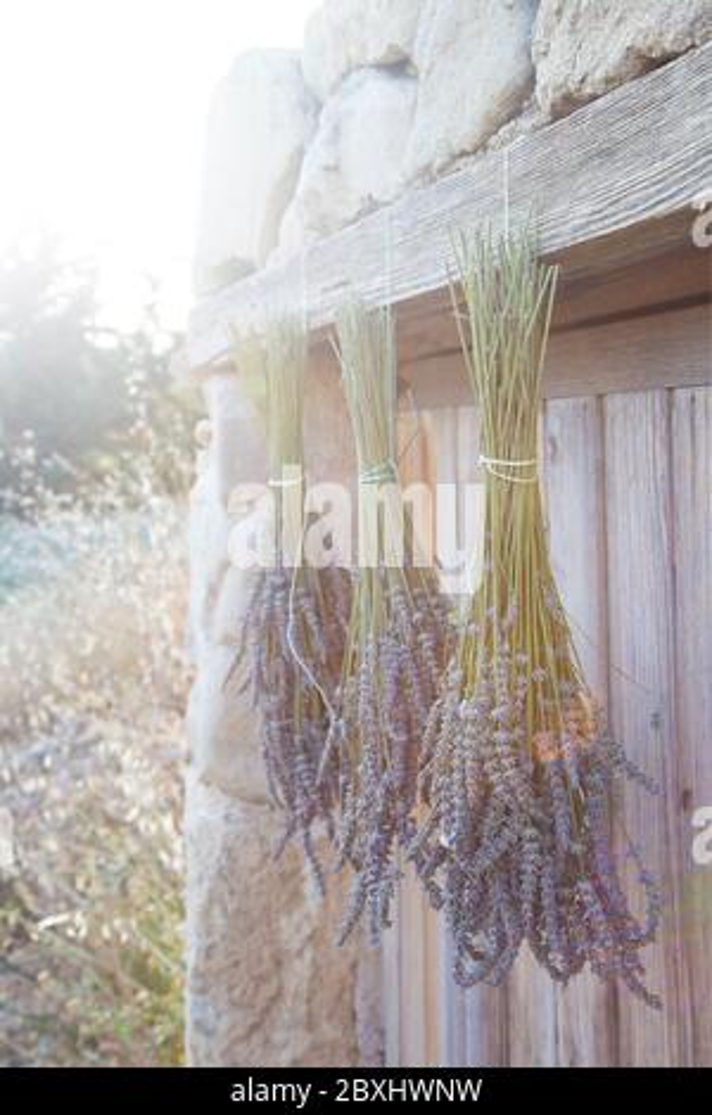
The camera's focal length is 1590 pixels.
[request] Tell me the actual length of the hanging lavender bundle seen at 525,696.
[reply] 16.7 inches
